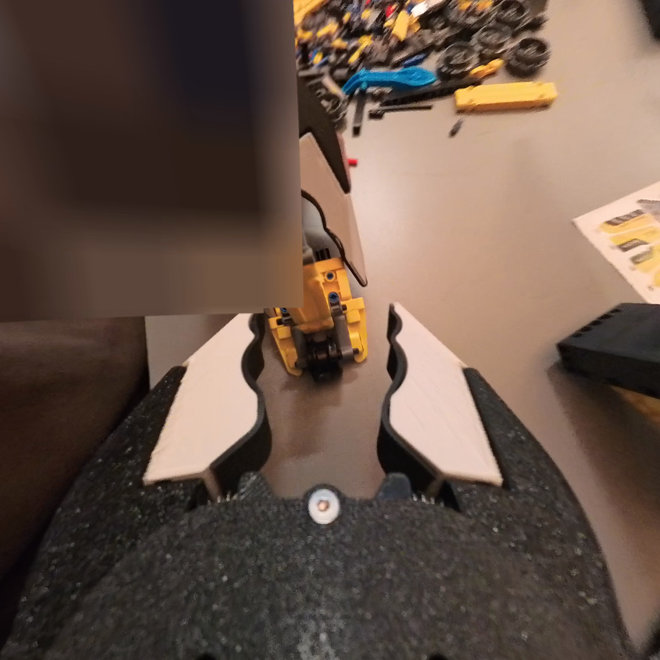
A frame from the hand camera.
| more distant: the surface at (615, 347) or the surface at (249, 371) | The surface at (615, 347). |
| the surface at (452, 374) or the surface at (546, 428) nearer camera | The surface at (452, 374). |
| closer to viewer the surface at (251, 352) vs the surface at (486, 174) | The surface at (251, 352). |
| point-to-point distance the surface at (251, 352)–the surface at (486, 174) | 10.8 inches. |
